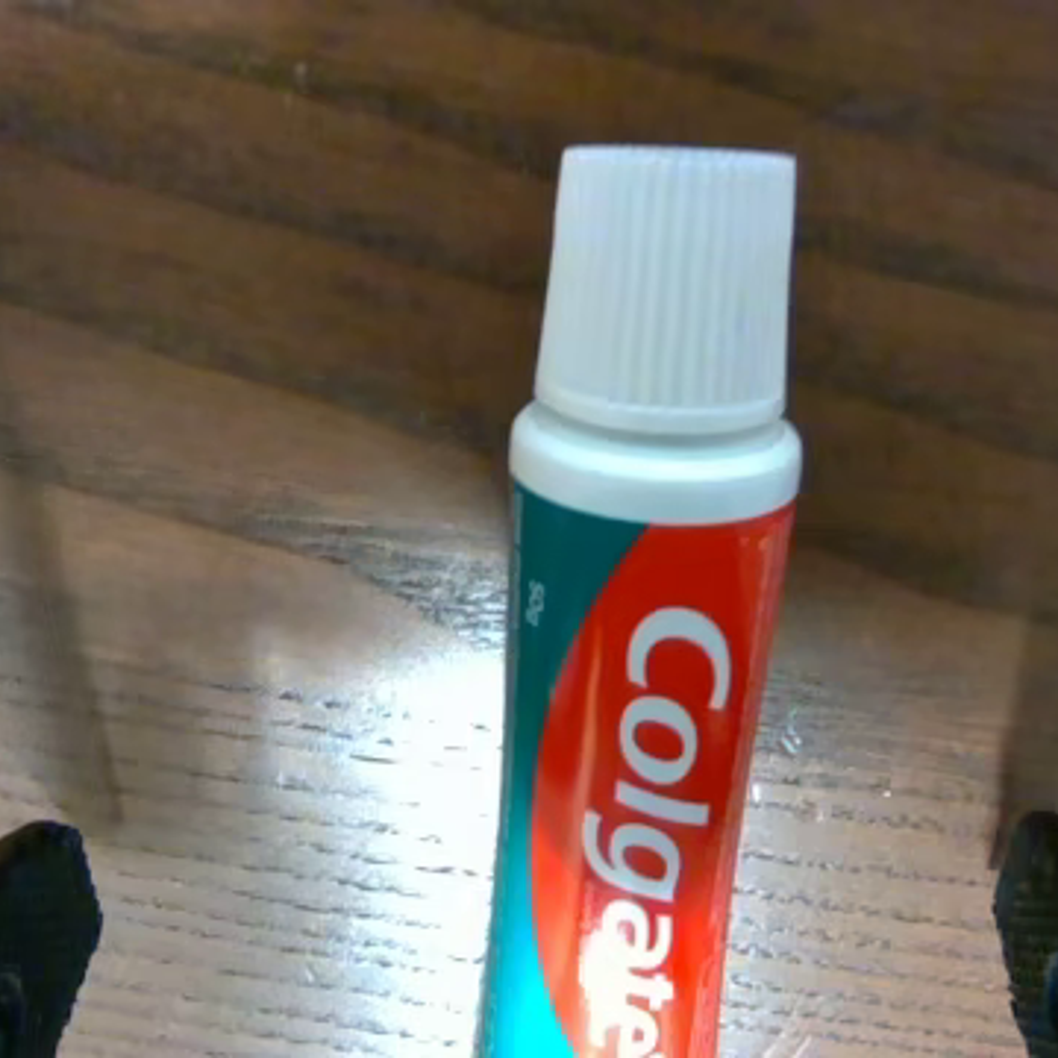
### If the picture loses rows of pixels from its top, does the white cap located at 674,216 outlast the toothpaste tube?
No

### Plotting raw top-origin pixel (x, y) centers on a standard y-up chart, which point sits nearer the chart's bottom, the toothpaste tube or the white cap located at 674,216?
The white cap

